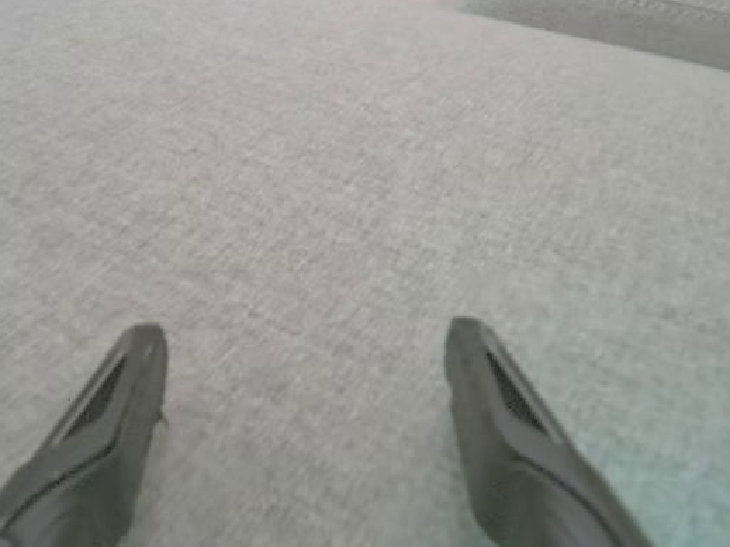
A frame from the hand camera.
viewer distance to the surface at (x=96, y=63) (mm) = 203
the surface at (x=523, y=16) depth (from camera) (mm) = 477
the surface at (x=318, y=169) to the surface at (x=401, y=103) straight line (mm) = 43
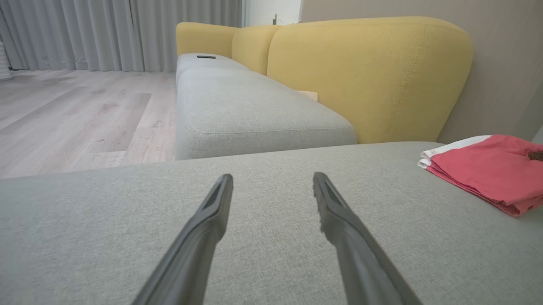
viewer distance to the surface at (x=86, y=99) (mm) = 1705
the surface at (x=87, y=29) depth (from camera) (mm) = 2634
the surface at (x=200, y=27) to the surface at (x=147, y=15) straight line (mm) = 1116
